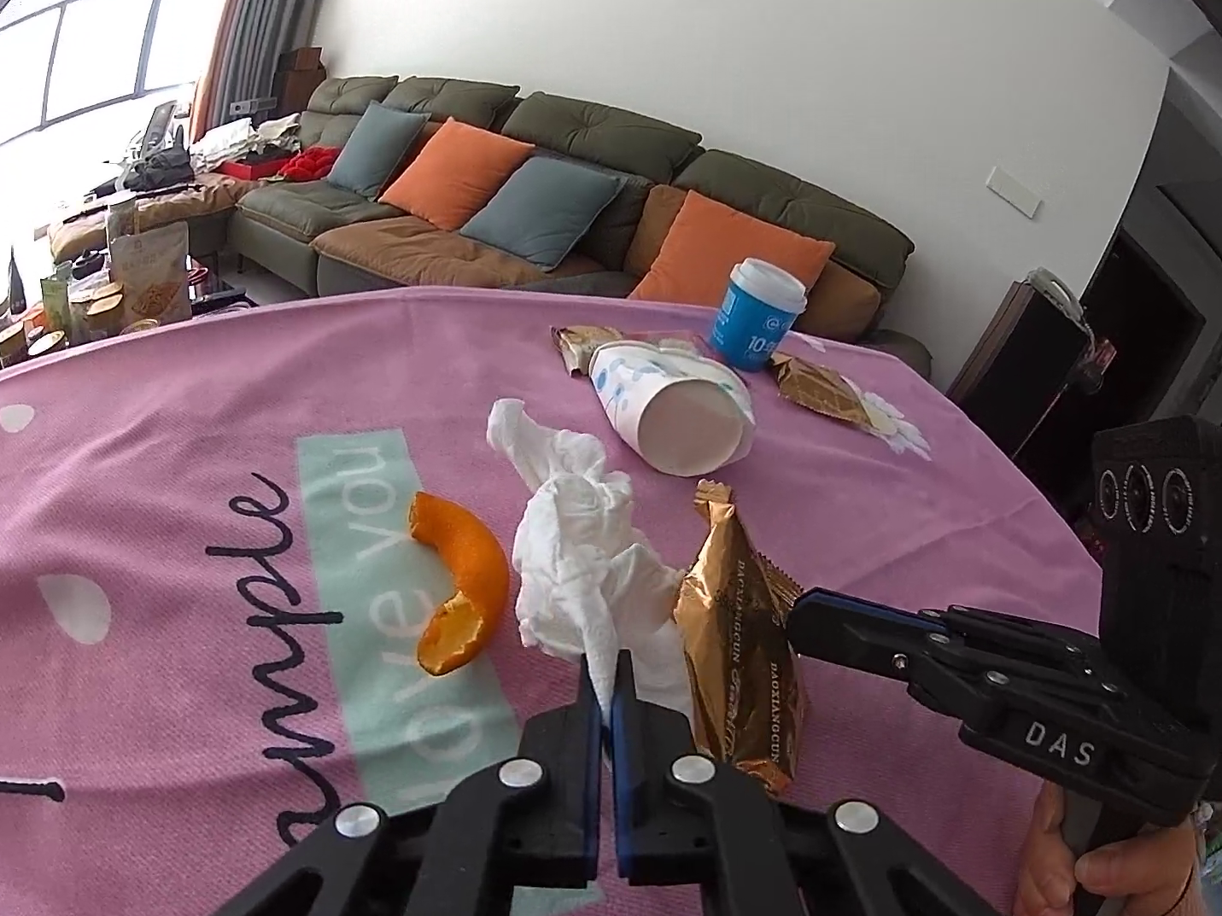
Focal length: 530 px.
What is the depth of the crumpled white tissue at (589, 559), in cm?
13.6
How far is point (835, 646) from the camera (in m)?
0.139
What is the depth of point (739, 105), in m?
1.122
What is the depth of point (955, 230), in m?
1.023
